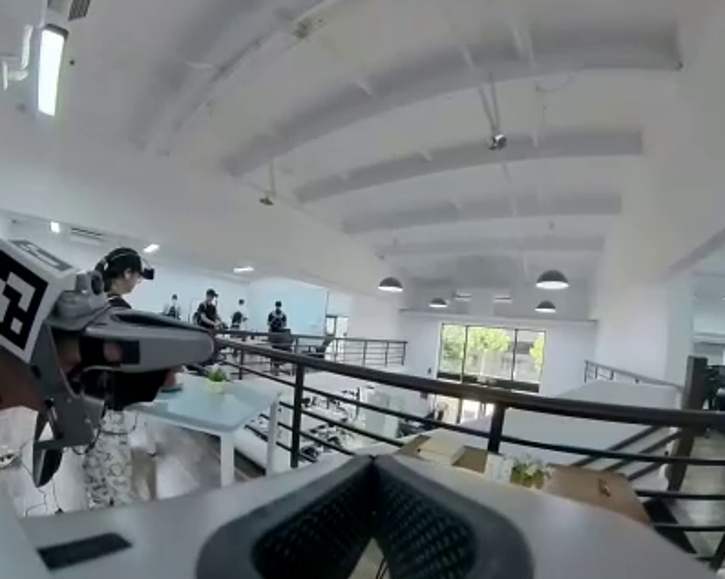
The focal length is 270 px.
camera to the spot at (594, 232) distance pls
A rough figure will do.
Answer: 4.4 metres
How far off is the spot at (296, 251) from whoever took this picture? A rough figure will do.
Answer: 5.5 metres
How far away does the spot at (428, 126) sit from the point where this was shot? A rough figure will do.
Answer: 3.1 metres
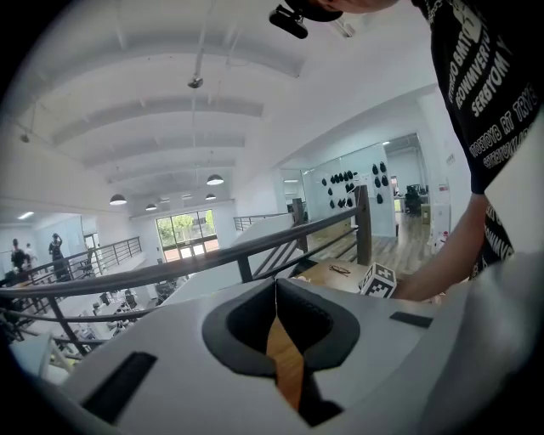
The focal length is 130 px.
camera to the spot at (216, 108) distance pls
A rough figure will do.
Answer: 2.3 metres
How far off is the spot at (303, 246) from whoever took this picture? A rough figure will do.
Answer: 2.7 metres
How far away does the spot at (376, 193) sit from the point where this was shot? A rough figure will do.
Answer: 2.7 metres
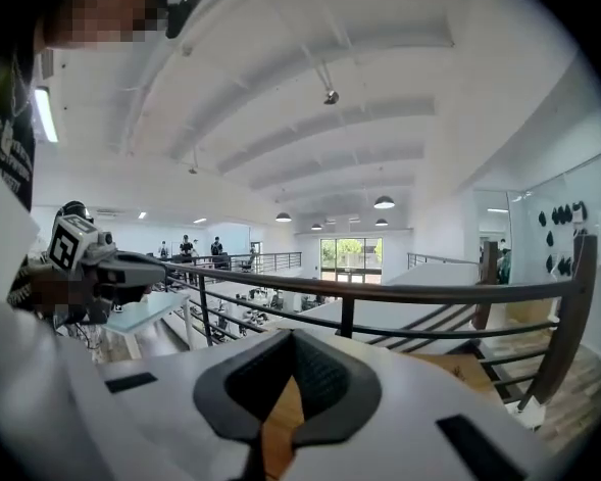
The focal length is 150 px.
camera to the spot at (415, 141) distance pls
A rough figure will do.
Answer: 2.9 metres
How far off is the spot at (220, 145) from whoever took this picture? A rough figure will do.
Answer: 3.2 metres
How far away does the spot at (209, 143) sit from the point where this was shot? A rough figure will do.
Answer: 3.1 metres
